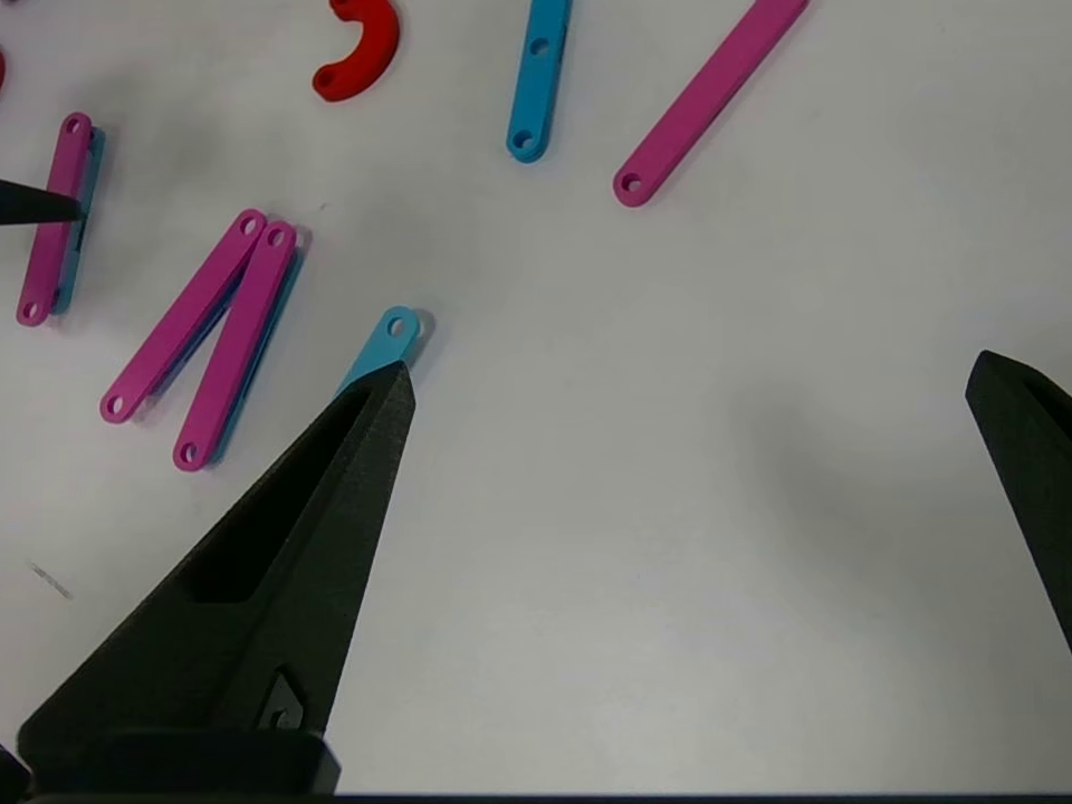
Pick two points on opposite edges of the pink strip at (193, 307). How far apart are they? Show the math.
True size ≈ 12.8 cm
Edge pixels: (108, 421), (262, 216)
Size in pixels = √((262 − 108)² + (421 − 216)²) = 256 px
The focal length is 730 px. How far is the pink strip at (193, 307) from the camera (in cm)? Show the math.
Depth = focal length × true size ÷ size in pixels = 730 × 12.8 ÷ 256 = 36.5 cm
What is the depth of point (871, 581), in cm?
26.2
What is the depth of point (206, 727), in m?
0.065
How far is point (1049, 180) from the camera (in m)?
0.280
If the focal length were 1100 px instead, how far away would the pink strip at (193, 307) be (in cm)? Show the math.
Depth = focal length × true size ÷ size in pixels = 1100 × 12.8 ÷ 256 = 55.0 cm
